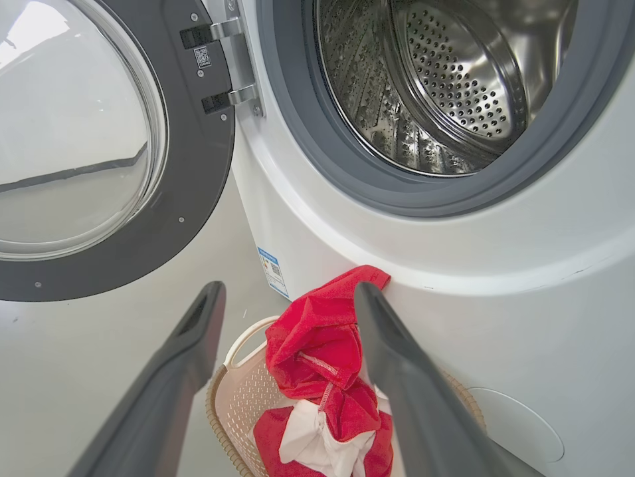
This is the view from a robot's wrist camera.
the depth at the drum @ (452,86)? The depth is 26.4 inches.
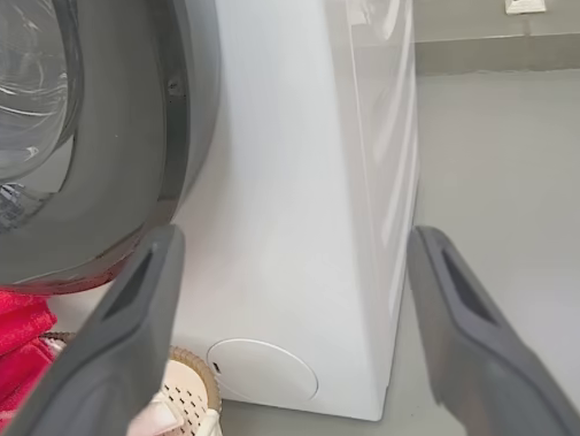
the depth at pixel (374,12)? The depth is 18.2 inches.
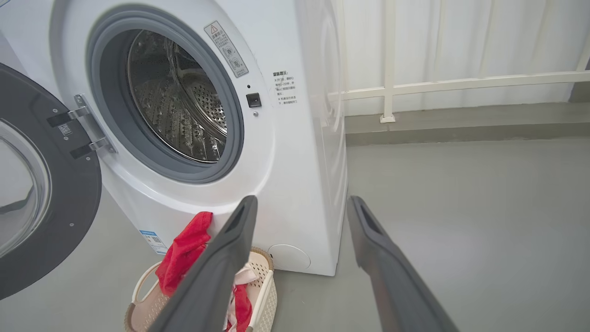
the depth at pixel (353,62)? The depth is 46.8 inches.
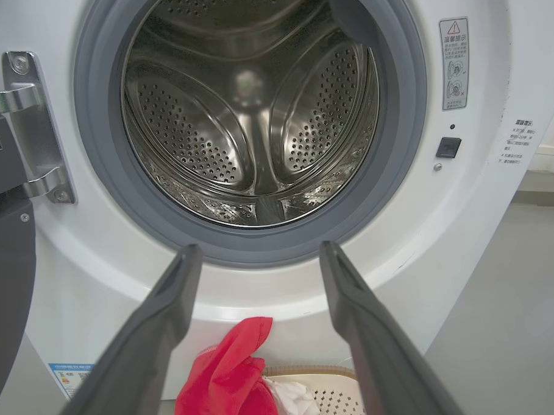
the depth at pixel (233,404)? The depth is 13.7 inches.
